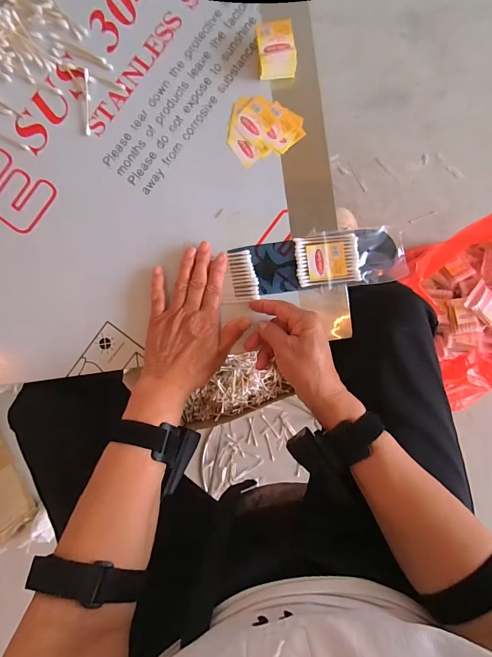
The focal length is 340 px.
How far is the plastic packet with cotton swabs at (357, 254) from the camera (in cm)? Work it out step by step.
Opposite edges: (295, 262), (404, 253)
Actual size ≈ 12.9 cm
Apparent size = sqrt((404 - 295)^2 + (262 - 253)^2) = 109 px
Distance from the camera = focal length * actual size / apparent size = 340 * 12.9 / 109 = 40.2 cm
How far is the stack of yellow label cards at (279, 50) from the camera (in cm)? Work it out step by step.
Opposite edges: (273, 21), (280, 80)
Actual size ≈ 6.7 cm
Apparent size = sqrt((280 - 273)^2 + (80 - 21)^2) = 59 px
Distance from the camera = focal length * actual size / apparent size = 340 * 6.7 / 59 = 38.6 cm
